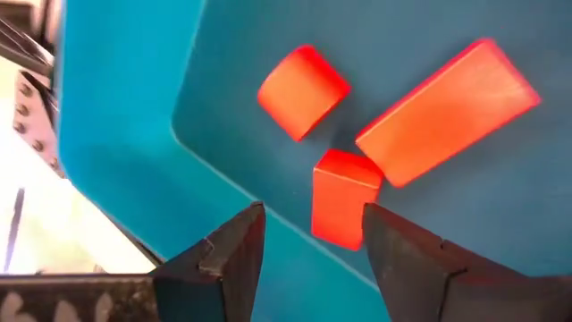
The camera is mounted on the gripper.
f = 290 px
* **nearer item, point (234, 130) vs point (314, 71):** point (314, 71)
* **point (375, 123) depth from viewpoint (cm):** 12.4
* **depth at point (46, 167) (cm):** 27.7
